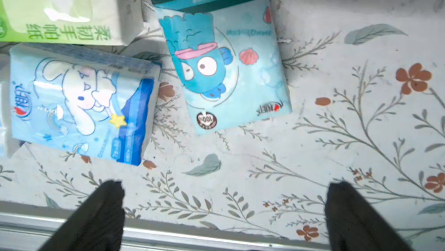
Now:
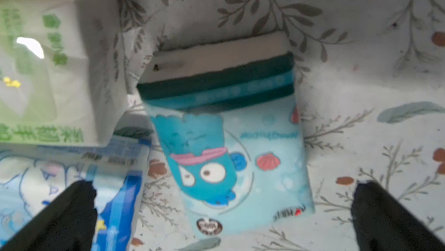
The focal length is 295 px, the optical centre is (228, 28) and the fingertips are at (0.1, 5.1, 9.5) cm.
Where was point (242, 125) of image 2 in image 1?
[227, 22]
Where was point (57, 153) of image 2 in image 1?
[90, 61]
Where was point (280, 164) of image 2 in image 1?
[258, 59]
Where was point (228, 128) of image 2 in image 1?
[217, 25]
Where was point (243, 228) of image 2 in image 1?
[235, 131]
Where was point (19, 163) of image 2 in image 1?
[62, 66]
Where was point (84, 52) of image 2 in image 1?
out of view
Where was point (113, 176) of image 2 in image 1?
[131, 78]
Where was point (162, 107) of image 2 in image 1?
[168, 9]
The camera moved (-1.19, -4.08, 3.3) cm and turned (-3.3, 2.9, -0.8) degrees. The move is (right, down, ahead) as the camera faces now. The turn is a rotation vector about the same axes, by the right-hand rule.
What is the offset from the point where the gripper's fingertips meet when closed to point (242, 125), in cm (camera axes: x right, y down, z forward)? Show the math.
Match in image 1: (227, 22)
Lens distortion: small
Without the rotation = (227, 22) rotated by (3.3, -2.9, 0.8) degrees = (212, 5)
Parallax in y = 5 - 125 = -120 px
Pixels from centre = 5 - 28 = -23 px
Depth = (focal length * move down - pixels from centre * move ahead) / parallax = (295 * (-4.08) - (-23) * 3.3) / (-120) = (-1203.6 - (-75.9)) / (-120) = -1127.7 / (-120) = 9.4 cm
Right of the camera ~ 0.4 cm
Down from the camera ~ 2.8 cm
From the fingertips = (right, down, depth) - fingertips = (0.4, 2.8, 9.4) - (0.1, 5.1, 9.5) = (0.3, -2.3, -0.1) cm
Would the fingertips close on that exact spot? no
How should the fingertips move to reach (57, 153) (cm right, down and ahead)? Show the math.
Match in image 1: (90, 61)
Lens distortion: small
Without the rotation = (90, 61) rotated by (3.3, -2.9, 0.8) degrees = (72, 42)
Parallax in y = 42 - 153 = -111 px
Pixels from centre = 42 - 28 = 14 px
Depth = (focal length * move down - pixels from centre * move ahead) / parallax = (295 * (-4.08) - 14 * 3.3) / (-111) = (-1203.6 - 46.2) / (-111) = -1249.8 / (-111) = 11.3 cm
Right of the camera ~ -6.6 cm
Down from the camera ~ 4.5 cm
From the fingertips = (right, down, depth) - fingertips = (-6.6, 4.5, 11.3) - (0.1, 5.1, 9.5) = (-6.7, -0.6, 1.8) cm
Would the fingertips close on that exact spot? no
